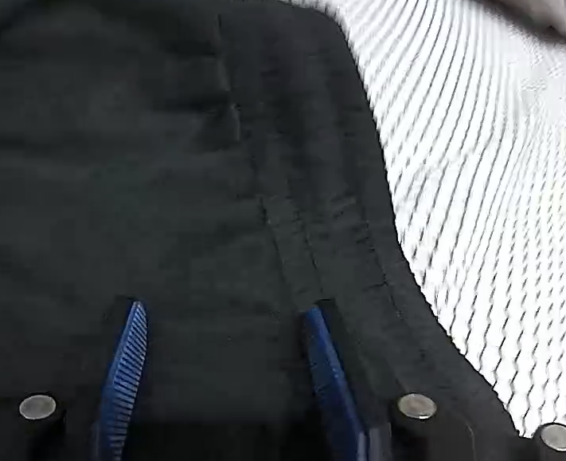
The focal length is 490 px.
* **point (33, 308) distance from viewpoint:** 5 in.
* **further back: point (169, 64) or point (524, 75):** Point (524, 75).
* **point (92, 144) camera distance:** 7 in.
* **spatial distance point (195, 325) to point (169, 64):** 4 in.
* **relative depth point (498, 0) wrt point (195, 325):** 11 in.
